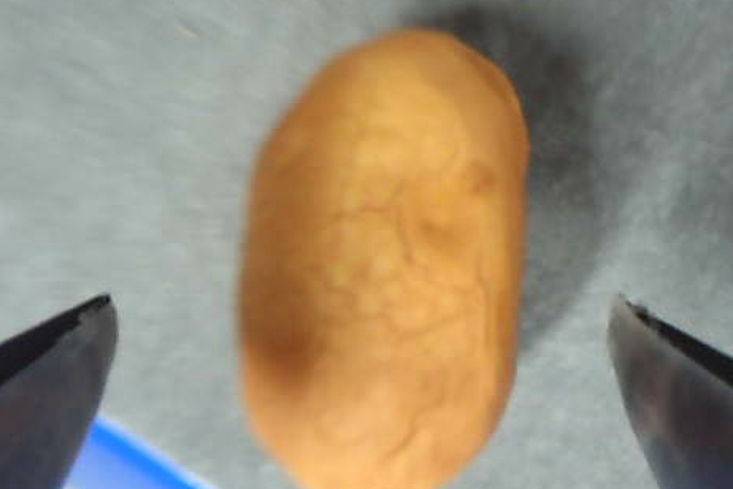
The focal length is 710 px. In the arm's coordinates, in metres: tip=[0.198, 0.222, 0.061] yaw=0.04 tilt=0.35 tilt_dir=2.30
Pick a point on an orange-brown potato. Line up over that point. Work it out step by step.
Orange-brown potato: pixel (387, 277)
Going straight down, the gripper lands at: (383, 349)
Offset right in the image ≈ 0.002 m
Offset up in the image ≈ 0.013 m
Image right, in the arm's axes = (cos(yaw), sin(yaw)) = (cos(0.04), sin(0.04)) = (0.999, 0.040)
Image up, in the arm's axes = (-sin(yaw), cos(yaw)) = (-0.040, 0.999)
Move = offset right × image right + offset up × image up = 0.002 × (0.999, 0.040) + 0.013 × (-0.040, 0.999) = (0.001, 0.013) m
Target = tip + move = (0.198, 0.222) + (0.001, 0.013) = (0.199, 0.235) m
Length of the move = √(0.001² + 0.013²) = 0.013 m
Already lined up (within 0.02 m)? 0.013 < 0.02, so yes
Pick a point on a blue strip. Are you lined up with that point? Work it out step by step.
Blue strip: pixel (173, 481)
Going straight down, the gripper lands at: (383, 349)
Offset right in the image ≈ -0.071 m
Offset up in the image ≈ -0.064 m
Image right, in the arm's axes = (cos(yaw), sin(yaw)) = (cos(0.04), sin(0.04)) = (0.999, 0.040)
Image up, in the arm's axes = (-sin(yaw), cos(yaw)) = (-0.040, 0.999)
Move = offset right × image right + offset up × image up = -0.071 × (0.999, 0.040) + (-0.064) × (-0.040, 0.999) = (-0.068, -0.067) m
Target = tip + move = (0.198, 0.222) + (-0.068, -0.067) = (0.130, 0.155) m
Length of the move = √((-0.068)² + (-0.067)²) = 0.095 m
Lined up (within 0.02 m)? 0.095 ≥ 0.02, so no
